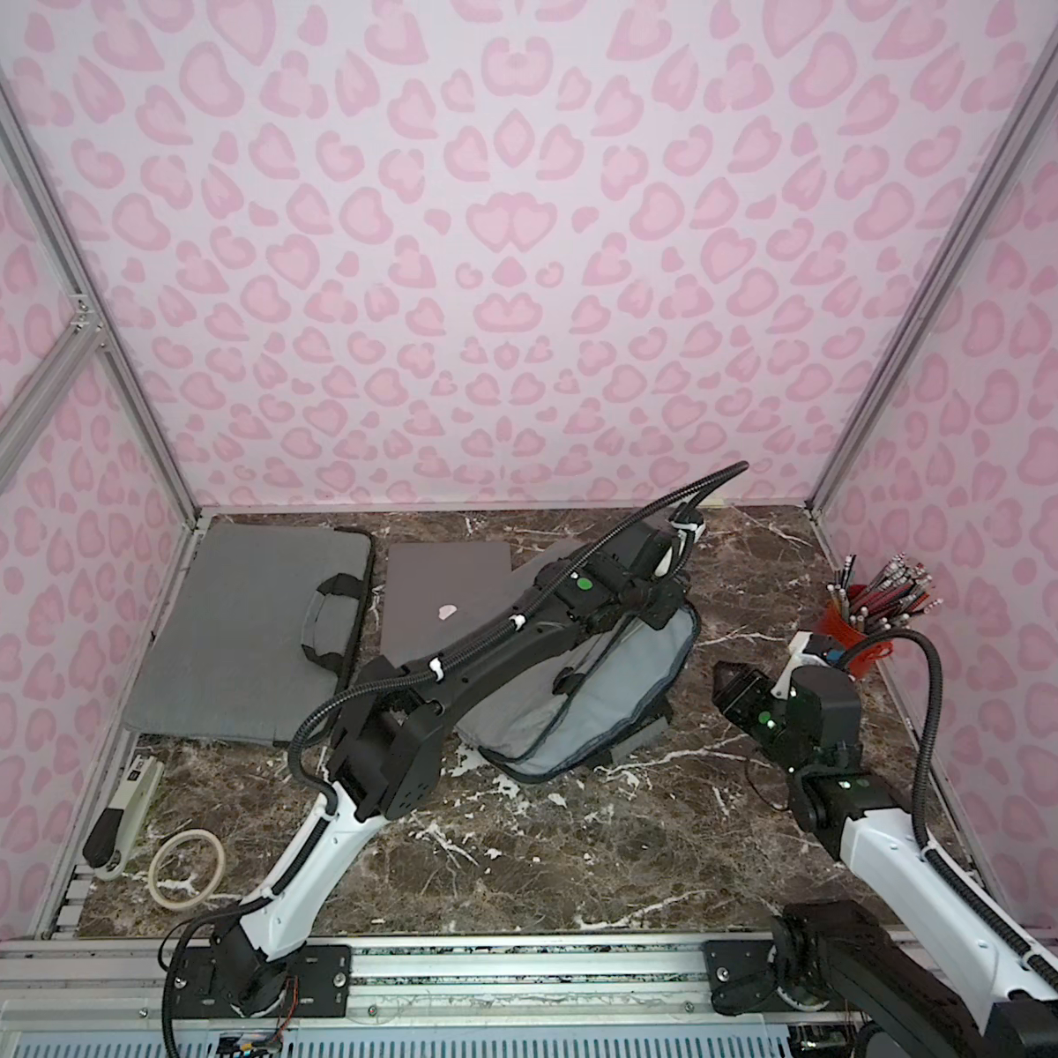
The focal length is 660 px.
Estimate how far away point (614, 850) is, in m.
0.85
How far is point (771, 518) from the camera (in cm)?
121.5
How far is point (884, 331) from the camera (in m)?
1.01
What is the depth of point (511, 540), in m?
1.19
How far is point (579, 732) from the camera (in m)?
0.91
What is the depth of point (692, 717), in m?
0.96
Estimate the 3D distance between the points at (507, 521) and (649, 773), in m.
0.51
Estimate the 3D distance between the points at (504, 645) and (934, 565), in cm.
76.5
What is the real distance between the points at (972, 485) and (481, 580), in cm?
72.2
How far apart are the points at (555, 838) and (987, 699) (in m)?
0.61
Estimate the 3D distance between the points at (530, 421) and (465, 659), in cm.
65.6
